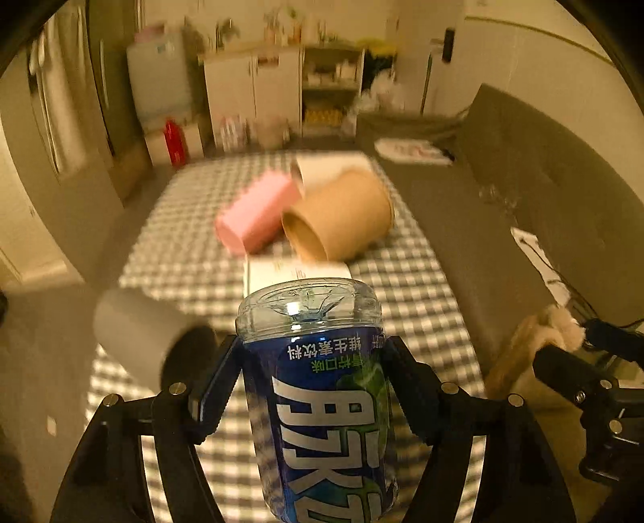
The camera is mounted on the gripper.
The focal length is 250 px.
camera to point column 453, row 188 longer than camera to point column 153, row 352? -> Yes.
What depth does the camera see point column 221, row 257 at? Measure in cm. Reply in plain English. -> The picture puts point column 221, row 257 at a depth of 27.1cm.
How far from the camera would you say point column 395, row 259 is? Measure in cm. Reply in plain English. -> Measured from the camera, point column 395, row 259 is 27.2cm away.
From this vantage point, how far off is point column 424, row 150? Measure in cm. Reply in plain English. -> Seen from the camera, point column 424, row 150 lies at a depth of 94.4cm.
